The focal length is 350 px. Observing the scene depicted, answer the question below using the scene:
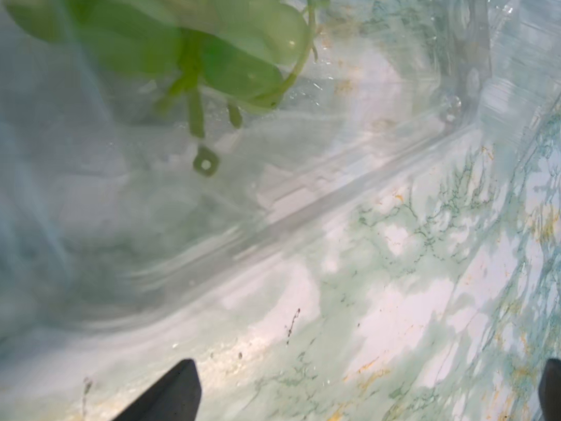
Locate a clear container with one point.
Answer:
(469, 66)

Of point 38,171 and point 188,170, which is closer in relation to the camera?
point 38,171

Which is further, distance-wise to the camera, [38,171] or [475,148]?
[475,148]

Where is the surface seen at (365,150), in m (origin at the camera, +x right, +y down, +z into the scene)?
(0.047, -0.031, 0.183)

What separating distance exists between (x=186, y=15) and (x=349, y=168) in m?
0.10

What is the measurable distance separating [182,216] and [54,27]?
6.2 centimetres

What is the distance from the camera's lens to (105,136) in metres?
0.12

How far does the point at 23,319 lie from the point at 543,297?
50.5cm

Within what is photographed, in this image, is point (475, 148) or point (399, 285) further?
point (475, 148)

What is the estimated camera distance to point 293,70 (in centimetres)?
15.2

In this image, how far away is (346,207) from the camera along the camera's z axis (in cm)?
18.0

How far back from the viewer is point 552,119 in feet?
1.20

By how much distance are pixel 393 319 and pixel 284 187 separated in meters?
0.12

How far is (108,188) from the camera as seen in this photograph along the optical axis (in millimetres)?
123

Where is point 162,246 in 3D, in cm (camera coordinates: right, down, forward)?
(-3.8, 1.1, 13.4)

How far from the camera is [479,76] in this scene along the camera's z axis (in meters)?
0.25

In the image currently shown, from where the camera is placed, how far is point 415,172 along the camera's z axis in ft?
0.69

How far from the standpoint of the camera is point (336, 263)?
181mm
